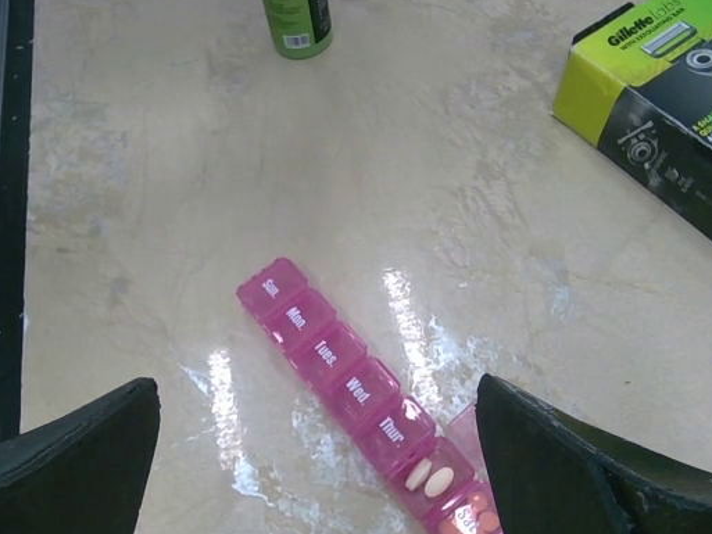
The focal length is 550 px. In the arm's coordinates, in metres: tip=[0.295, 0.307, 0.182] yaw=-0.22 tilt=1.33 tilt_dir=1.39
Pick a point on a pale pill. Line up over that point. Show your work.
Pale pill: at (440, 480)
Going straight down, the gripper lands at: (358, 489)
Offset right in the picture: about 0.043 m
Offset up in the picture: about 0.003 m
Picture right, in the arm's axes = (cos(yaw), sin(yaw)) = (cos(-0.22), sin(-0.22)) = (0.976, -0.218)
Picture up, in the arm's axes = (-sin(yaw), cos(yaw)) = (0.218, 0.976)
Move = offset right * picture right + offset up * picture up = 0.043 * (0.976, -0.218) + 0.003 * (0.218, 0.976) = (0.043, -0.006) m
Goal = tip + move = (0.295, 0.307) + (0.043, -0.006) = (0.338, 0.301) m
Distance to move = sqrt(0.043^2 + (-0.006)^2) = 0.043 m
Lined up already (within 0.02 m)? 0.043 >= 0.02, so no
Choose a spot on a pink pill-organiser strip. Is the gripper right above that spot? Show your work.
Pink pill-organiser strip: at (390, 429)
Going straight down, the gripper lands at: (358, 489)
Offset right in the picture: about 0.019 m
Offset up in the picture: about 0.026 m
Picture right, in the arm's axes = (cos(yaw), sin(yaw)) = (cos(-0.22), sin(-0.22)) = (0.976, -0.218)
Picture up, in the arm's axes = (-sin(yaw), cos(yaw)) = (0.218, 0.976)
Move = offset right * picture right + offset up * picture up = 0.019 * (0.976, -0.218) + 0.026 * (0.218, 0.976) = (0.024, 0.021) m
Goal = tip + move = (0.295, 0.307) + (0.024, 0.021) = (0.319, 0.328) m
Distance to move = sqrt(0.024^2 + 0.021^2) = 0.032 m
Lined up (within 0.02 m)? 0.032 >= 0.02, so no
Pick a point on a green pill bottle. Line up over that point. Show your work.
Green pill bottle: at (296, 6)
Going straight down, the gripper lands at: (358, 489)
Offset right in the picture: about -0.033 m
Offset up in the picture: about 0.333 m
Picture right, in the arm's axes = (cos(yaw), sin(yaw)) = (cos(-0.22), sin(-0.22)) = (0.976, -0.218)
Picture up, in the arm's axes = (-sin(yaw), cos(yaw)) = (0.218, 0.976)
Move = offset right * picture right + offset up * picture up = -0.033 * (0.976, -0.218) + 0.333 * (0.218, 0.976) = (0.040, 0.332) m
Goal = tip + move = (0.295, 0.307) + (0.040, 0.332) = (0.335, 0.639) m
Distance to move = sqrt(0.040^2 + 0.332^2) = 0.334 m
Lined up already (within 0.02 m)? 0.334 >= 0.02, so no
